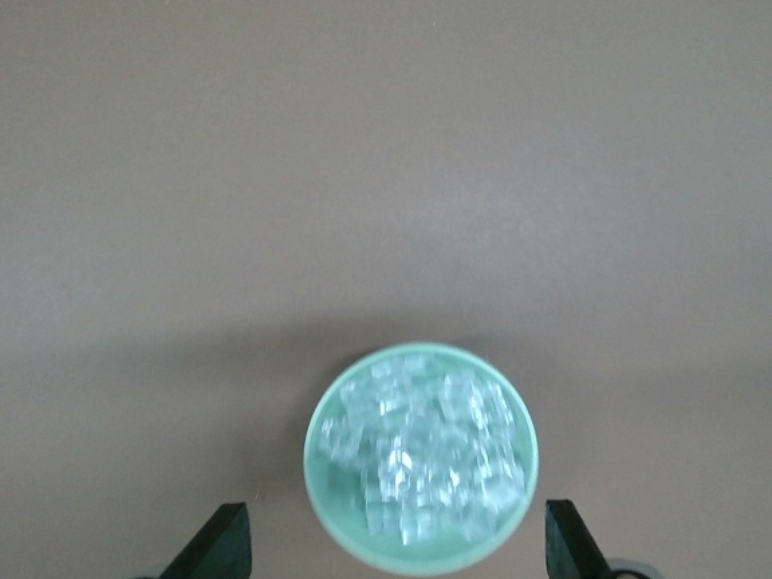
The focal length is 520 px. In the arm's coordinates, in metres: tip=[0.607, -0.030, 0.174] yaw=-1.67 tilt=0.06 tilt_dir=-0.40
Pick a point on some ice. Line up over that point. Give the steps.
Ice: pixel (425, 452)
Going straight down, the gripper lands at: (407, 410)
Error right in the image ≈ 0.011 m
Error up in the image ≈ -0.027 m
Image right, in the arm's axes = (cos(yaw), sin(yaw)) = (cos(-1.67), sin(-1.67)) = (-0.099, -0.995)
Image up, in the arm's axes = (-sin(yaw), cos(yaw)) = (0.995, -0.099)
Move = error right · image right + error up · image up = 0.011 · (-0.099, -0.995) + (-0.027) · (0.995, -0.099) = (-0.028, -0.008) m
New position = tip + move = (0.607, -0.030) + (-0.028, -0.008) = (0.579, -0.038) m
Length of the move = √((-0.028)² + (-0.008)²) = 0.029 m
Lined up before moving (within 0.02 m)? 0.029 ≥ 0.02, so no
